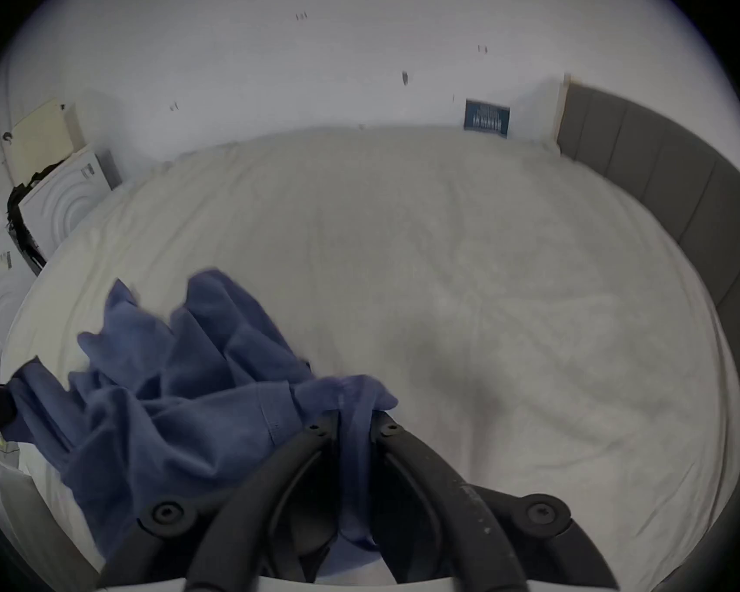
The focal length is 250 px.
<question>How far away from the viewer does point 521,284 sit, in centimeters? Answer in a sentence.</question>
<answer>It's roughly 21.6 cm from the lens.</answer>
<question>How far away from the viewer does point 368,483 sit, in centimeters? Answer in a sentence.</question>
<answer>It's roughly 7.7 cm from the lens.</answer>
<question>How far away from the viewer does point 515,367 sit, in centimeters? Answer in a sentence.</question>
<answer>It's roughly 16.6 cm from the lens.</answer>
<question>How far away from the viewer does point 164,183 sit, in centimeters? Answer in a sentence.</question>
<answer>It's roughly 52.0 cm from the lens.</answer>
<question>How far away from the viewer does point 317,283 sit, in centimeters? Answer in a sentence.</question>
<answer>It's roughly 22.6 cm from the lens.</answer>
<question>How far away from the viewer does point 428,361 sit, in centimeters? Answer in a sentence.</question>
<answer>It's roughly 17.5 cm from the lens.</answer>
<question>Measure point 164,183 to point 515,367, straight line. I need it in centimeters. Tell me briefly.</question>
<answer>Straight line: 90.3 cm.</answer>
